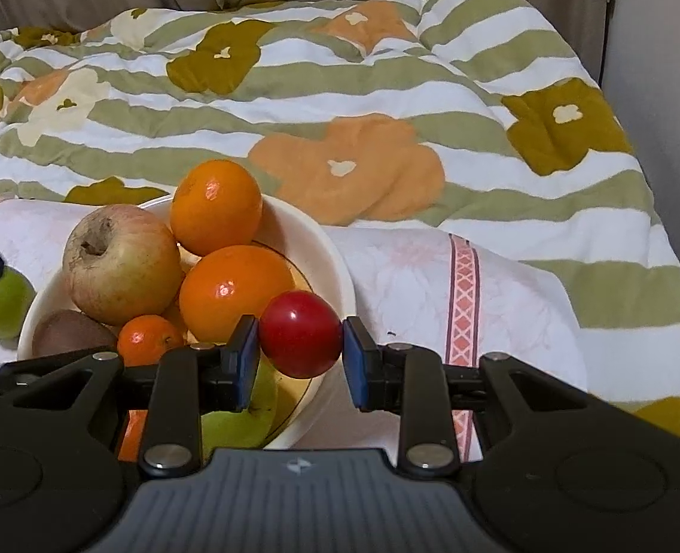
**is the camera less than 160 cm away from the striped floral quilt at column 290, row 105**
Yes.

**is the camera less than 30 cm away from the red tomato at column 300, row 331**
Yes.

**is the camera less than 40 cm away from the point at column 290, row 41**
No.

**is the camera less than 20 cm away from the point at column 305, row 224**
No.

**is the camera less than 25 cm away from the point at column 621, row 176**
No.

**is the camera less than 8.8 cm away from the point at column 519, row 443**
Yes.

